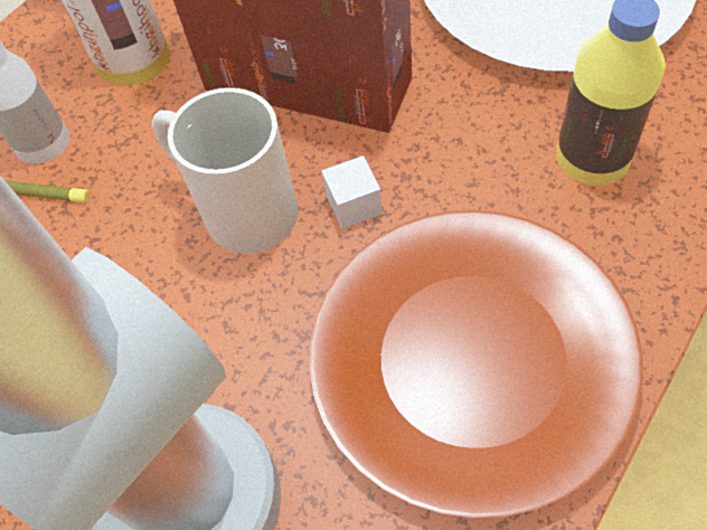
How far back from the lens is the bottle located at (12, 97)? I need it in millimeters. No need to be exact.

597 mm

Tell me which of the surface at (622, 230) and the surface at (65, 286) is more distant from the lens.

The surface at (622, 230)

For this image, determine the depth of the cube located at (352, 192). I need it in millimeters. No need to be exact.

580 mm

